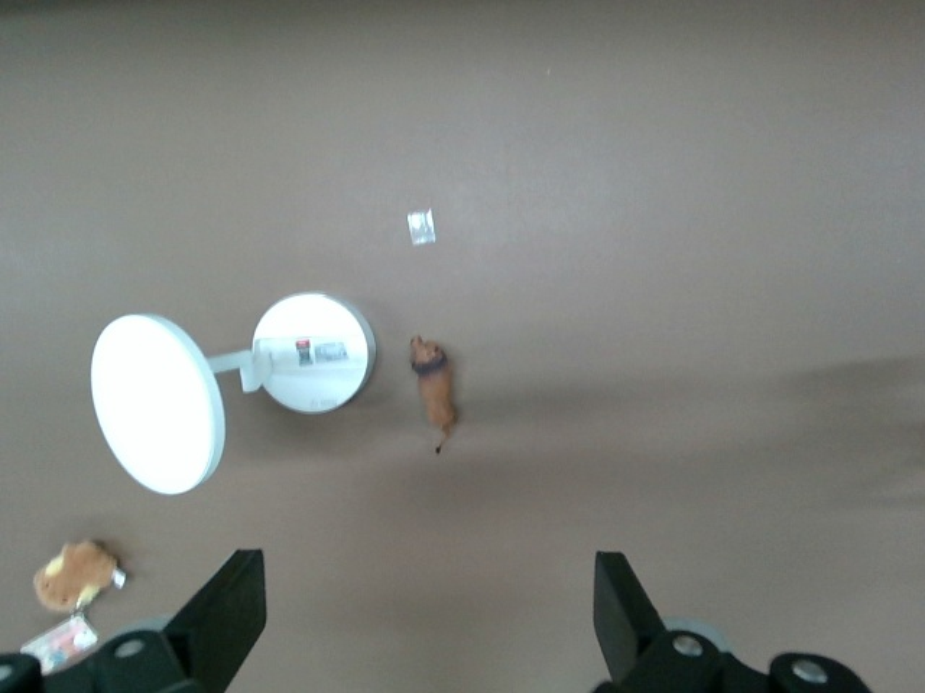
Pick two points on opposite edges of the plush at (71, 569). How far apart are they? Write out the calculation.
Physical size ≈ 6.2 cm
Edges: (61, 552), (90, 600)
Size in pixels = √((90 − 61)² + (600 − 552)²) = 56 px
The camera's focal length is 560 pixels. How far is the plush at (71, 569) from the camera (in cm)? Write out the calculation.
Distance from the camera = focal length × physical size / size in pixels = 560 × 6.2 / 56 = 62.0 cm
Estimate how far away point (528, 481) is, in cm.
59.0
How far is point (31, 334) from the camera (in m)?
0.603
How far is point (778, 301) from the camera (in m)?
0.554
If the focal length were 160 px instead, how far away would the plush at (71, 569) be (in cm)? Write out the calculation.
Distance from the camera = focal length × physical size / size in pixels = 160 × 6.2 / 56 = 17.7 cm
